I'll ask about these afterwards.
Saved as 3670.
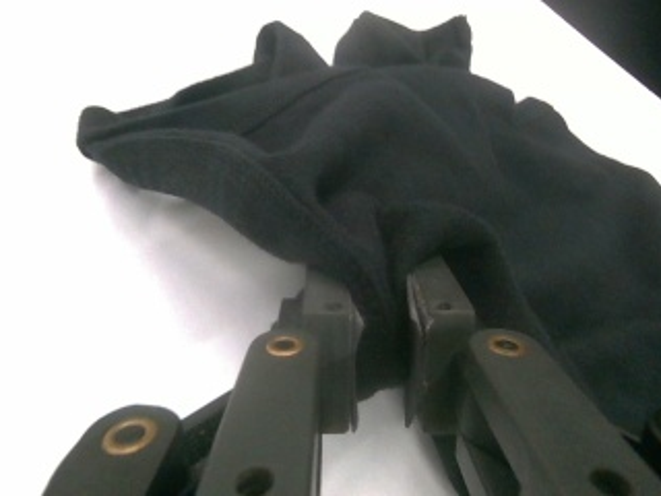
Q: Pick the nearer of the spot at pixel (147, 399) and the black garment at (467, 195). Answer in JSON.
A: {"estimate": "spot at pixel (147, 399)"}
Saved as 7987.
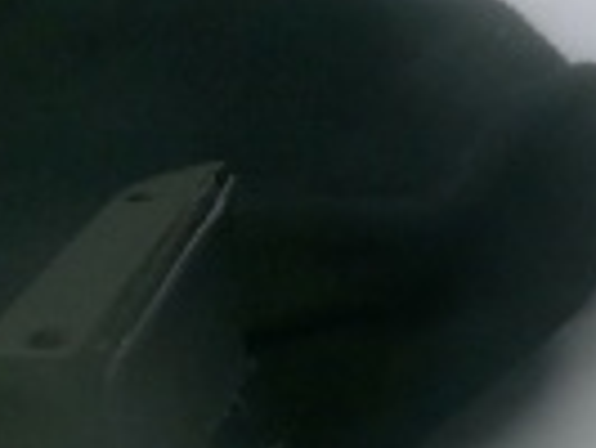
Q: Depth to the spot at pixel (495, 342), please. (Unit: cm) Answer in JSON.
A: {"estimate_cm": 12.6}
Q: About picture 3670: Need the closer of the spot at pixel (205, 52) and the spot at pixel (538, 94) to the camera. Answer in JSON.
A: {"estimate": "spot at pixel (205, 52)"}
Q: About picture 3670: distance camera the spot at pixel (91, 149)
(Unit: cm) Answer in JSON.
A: {"estimate_cm": 16.7}
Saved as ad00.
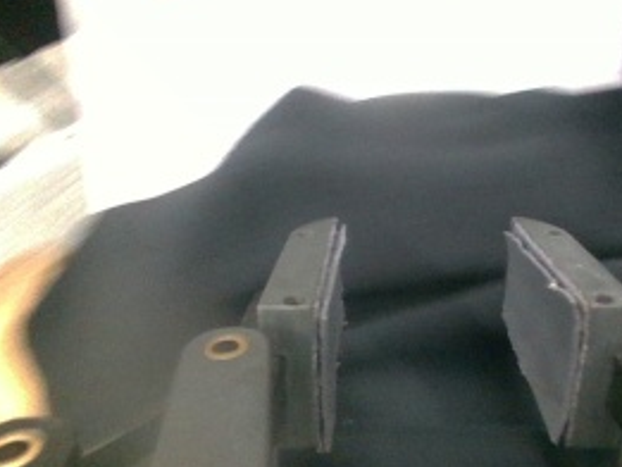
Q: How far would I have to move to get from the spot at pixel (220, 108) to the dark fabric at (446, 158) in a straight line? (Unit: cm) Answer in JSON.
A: {"estimate_cm": 9.5}
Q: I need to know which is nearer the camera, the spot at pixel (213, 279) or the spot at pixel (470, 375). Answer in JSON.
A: {"estimate": "spot at pixel (470, 375)"}
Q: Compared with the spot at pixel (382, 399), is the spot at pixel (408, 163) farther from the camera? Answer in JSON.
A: {"estimate": true}
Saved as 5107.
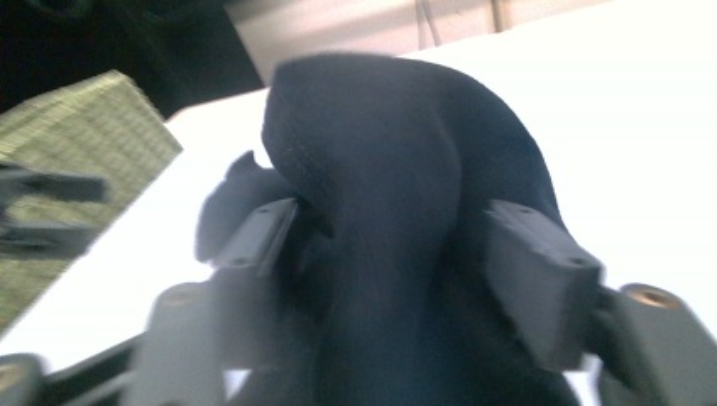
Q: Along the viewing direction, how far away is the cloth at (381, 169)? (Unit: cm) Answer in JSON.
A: {"estimate_cm": 9.0}
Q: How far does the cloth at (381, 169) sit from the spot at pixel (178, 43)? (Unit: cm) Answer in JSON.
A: {"estimate_cm": 131.2}
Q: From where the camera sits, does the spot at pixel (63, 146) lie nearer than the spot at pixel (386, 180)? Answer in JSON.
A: {"estimate": false}
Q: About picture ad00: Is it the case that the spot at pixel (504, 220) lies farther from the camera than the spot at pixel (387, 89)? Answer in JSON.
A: {"estimate": false}
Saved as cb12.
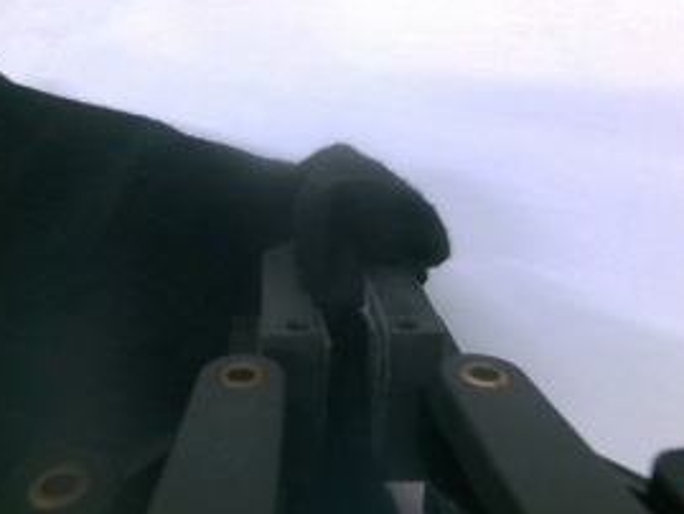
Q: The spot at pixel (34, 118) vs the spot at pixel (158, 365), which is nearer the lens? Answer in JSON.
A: {"estimate": "spot at pixel (158, 365)"}
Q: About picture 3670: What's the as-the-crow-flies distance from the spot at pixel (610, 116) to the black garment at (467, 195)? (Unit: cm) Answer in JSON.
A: {"estimate_cm": 24.4}
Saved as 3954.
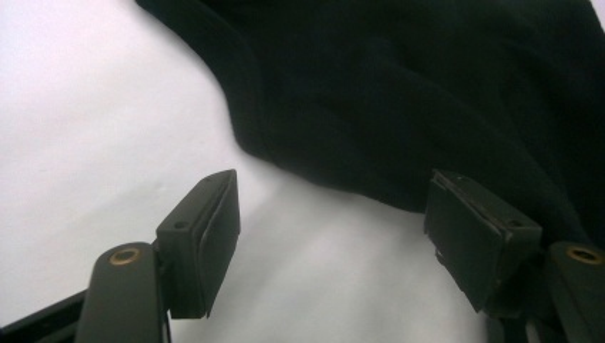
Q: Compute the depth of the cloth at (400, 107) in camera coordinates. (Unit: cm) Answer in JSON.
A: {"estimate_cm": 15.1}
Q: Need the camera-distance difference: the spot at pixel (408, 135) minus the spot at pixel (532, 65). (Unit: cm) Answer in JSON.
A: {"estimate_cm": -3.9}
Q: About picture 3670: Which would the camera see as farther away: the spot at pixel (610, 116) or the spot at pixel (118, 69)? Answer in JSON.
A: {"estimate": "spot at pixel (610, 116)"}
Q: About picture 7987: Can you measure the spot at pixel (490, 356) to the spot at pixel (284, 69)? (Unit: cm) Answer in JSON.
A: {"estimate_cm": 6.8}
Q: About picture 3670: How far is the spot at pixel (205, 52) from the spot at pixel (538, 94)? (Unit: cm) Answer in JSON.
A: {"estimate_cm": 23.9}
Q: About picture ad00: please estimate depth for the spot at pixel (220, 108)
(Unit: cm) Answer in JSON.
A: {"estimate_cm": 21.9}
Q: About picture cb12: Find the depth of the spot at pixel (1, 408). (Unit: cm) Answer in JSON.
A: {"estimate_cm": 11.5}
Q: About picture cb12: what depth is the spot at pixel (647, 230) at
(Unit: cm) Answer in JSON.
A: {"estimate_cm": 12.7}
